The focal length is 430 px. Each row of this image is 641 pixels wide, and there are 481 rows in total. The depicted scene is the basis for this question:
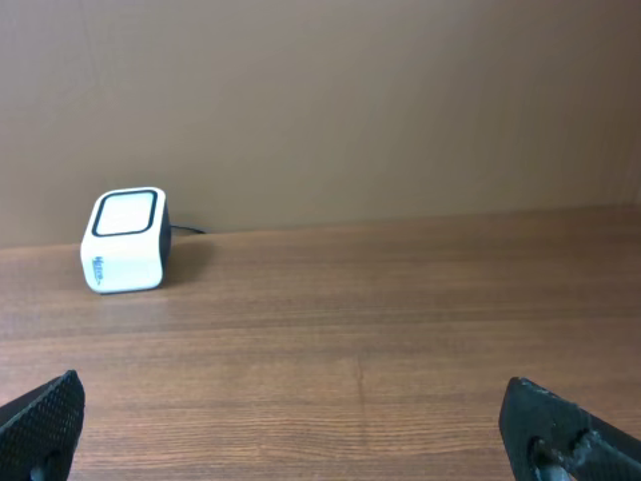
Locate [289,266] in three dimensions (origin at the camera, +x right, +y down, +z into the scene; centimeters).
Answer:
(-4.0, 3.2, 53.6)

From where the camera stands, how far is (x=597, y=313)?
43.3 centimetres

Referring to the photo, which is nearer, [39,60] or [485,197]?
[39,60]

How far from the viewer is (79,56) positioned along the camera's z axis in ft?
1.69

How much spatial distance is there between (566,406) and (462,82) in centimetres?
55.8

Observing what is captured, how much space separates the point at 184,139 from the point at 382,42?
0.927ft

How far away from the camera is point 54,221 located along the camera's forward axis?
0.61 m

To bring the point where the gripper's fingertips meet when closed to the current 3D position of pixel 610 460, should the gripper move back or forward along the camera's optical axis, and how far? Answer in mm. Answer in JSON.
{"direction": "back", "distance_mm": 28}

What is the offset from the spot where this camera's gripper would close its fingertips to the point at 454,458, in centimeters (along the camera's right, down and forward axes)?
(9.5, 11.1, 19.8)

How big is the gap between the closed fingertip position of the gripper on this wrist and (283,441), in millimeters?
238

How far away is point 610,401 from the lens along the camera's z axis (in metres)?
0.34

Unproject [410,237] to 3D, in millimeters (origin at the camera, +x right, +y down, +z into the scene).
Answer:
(121, -5, 599)

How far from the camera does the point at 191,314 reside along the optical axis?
0.45 m

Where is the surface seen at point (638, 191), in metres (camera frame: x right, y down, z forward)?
(0.462, -0.071, 0.656)

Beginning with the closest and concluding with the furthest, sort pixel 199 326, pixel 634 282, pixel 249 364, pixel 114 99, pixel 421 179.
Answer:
pixel 249 364 < pixel 199 326 < pixel 634 282 < pixel 114 99 < pixel 421 179

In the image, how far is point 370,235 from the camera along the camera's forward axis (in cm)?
60.3

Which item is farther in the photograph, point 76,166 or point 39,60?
point 76,166

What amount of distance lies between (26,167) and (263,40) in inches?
14.57

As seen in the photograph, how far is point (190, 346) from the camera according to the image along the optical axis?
1.320ft

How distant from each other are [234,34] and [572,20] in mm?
413

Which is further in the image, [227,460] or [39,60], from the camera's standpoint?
[39,60]

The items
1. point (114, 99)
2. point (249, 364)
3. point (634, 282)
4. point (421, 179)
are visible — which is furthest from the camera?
point (421, 179)

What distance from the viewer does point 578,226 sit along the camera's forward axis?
2.004 ft

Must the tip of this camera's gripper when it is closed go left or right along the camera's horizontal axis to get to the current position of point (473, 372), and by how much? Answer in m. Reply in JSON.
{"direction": "right", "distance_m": 0.131}

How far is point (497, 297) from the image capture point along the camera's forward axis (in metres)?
0.46

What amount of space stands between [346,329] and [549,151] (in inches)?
16.14

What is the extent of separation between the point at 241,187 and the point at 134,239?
0.18 meters
